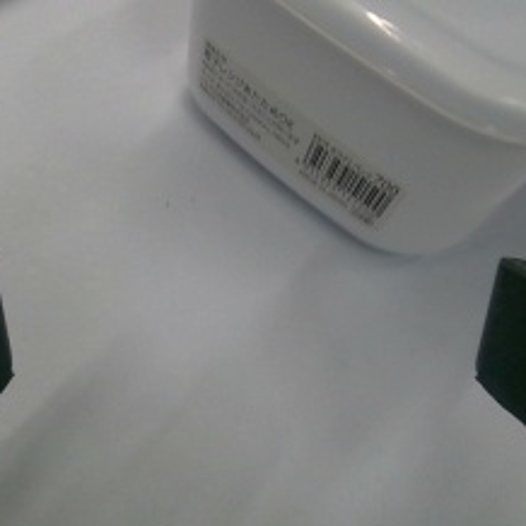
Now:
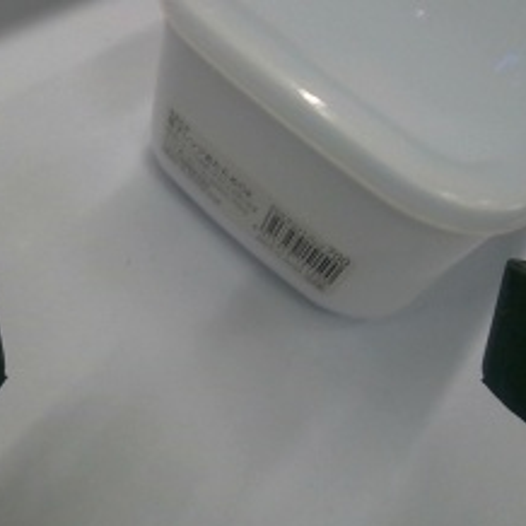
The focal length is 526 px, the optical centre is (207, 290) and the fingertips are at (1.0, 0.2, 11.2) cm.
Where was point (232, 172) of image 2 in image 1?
[272, 102]
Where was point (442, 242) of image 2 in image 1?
[510, 158]
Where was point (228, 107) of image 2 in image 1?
[266, 30]
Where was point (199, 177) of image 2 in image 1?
[237, 112]
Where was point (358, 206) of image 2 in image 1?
[409, 124]
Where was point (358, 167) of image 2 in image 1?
[409, 78]
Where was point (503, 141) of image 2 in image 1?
out of view
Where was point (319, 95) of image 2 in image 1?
[366, 2]
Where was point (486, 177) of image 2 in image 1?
out of view
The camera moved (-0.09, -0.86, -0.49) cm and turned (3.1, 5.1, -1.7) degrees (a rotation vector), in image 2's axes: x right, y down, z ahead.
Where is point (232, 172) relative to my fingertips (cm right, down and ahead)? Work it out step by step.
In image 1: (272, 102)
Lens distortion: small
With the camera's turn undone = (272, 102) rotated by (-3.1, -5.1, 1.7) degrees = (229, 136)
Parallax in y = 136 − 172 = -36 px
Pixels from centre = 136 − 290 = -154 px
Depth = (focal length × move down − pixels from centre × move ahead) ÷ parallax = (526 × (-0.86) − (-154) × (-0.49)) ÷ (-36) = (-452.36 − 75.46) ÷ (-36) = -527.82 ÷ (-36) = 14.7 cm
Right of the camera = (x − centre x) × depth ÷ focal length = (232 − 207) × 14.7 ÷ 526 = 0.7 cm
Down from the camera = (y − centre y) × depth ÷ focal length = (172 − 290) × 14.7 ÷ 526 = -3.3 cm
From the fingertips = (right, down, depth) − fingertips = (0.7, -3.3, 14.7) − (1.0, 0.2, 11.2) = (-0.3, -3.5, 3.5) cm
If I closed now, would that point be between the fingertips? no
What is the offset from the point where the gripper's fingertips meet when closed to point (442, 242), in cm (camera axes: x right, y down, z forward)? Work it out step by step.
In image 1: (510, 158)
Lens distortion: small
With the camera's turn undone = (510, 158) rotated by (-3.1, -5.1, 1.7) degrees = (451, 201)
Parallax in y = 201 − 242 = -41 px
Pixels from centre = 201 − 290 = -89 px
Depth = (focal length × move down − pixels from centre × move ahead) ÷ parallax = (526 × (-0.86) − (-89) × (-0.49)) ÷ (-41) = (-452.36 − 43.61) ÷ (-41) = -495.97 ÷ (-41) = 12.1 cm
Right of the camera = (x − centre x) × depth ÷ focal length = (442 − 207) × 12.1 ÷ 526 = 5.4 cm
Down from the camera = (y − centre y) × depth ÷ focal length = (242 − 290) × 12.1 ÷ 526 = -1.1 cm
From the fingertips = (right, down, depth) − fingertips = (5.4, -1.1, 12.1) − (1.0, 0.2, 11.2) = (4.4, -1.3, 0.9) cm
If I closed now, would that point be between the fingertips? maybe
